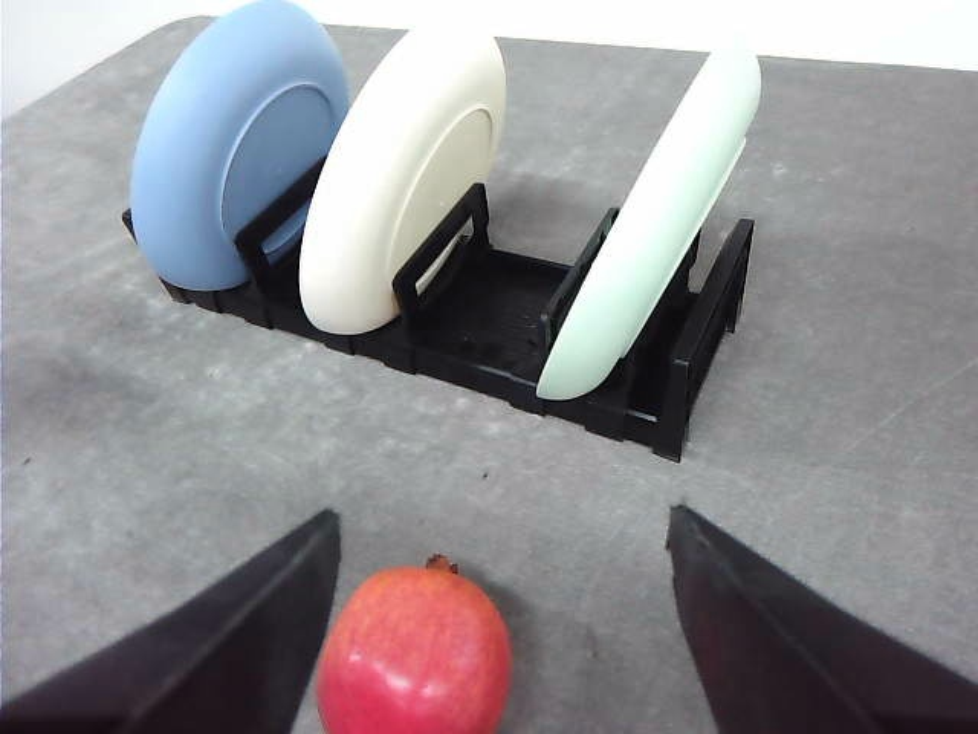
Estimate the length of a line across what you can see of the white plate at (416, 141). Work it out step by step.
Real size ≈ 18.1 cm
Opposite edges: (308, 315), (486, 35)
Size in pixels = √((486 - 308)² + (315 - 35)²) = 332 px
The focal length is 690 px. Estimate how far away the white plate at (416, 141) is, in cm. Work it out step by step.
Depth = focal length × real size / size in pixels = 690 × 18.1 / 332 = 37.6 cm
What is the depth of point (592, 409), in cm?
38.6
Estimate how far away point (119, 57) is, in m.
0.879
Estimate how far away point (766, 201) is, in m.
0.518
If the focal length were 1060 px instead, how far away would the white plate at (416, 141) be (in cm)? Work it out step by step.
Depth = focal length × real size / size in pixels = 1060 × 18.1 / 332 = 57.8 cm
